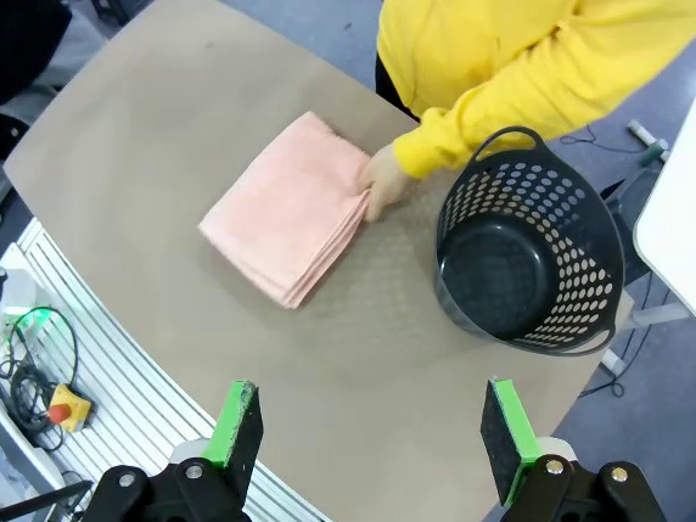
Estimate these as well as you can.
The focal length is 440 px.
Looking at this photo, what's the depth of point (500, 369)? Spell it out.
Six hundred forty-six millimetres
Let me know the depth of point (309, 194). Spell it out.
Six hundred forty-nine millimetres
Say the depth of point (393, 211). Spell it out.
Seven hundred nine millimetres
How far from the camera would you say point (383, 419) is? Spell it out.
Six hundred thirty-nine millimetres
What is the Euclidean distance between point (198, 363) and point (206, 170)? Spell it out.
Three hundred thirty millimetres
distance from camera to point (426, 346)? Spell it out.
Six hundred sixty millimetres
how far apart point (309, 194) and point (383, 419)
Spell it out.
Three hundred fifty-seven millimetres
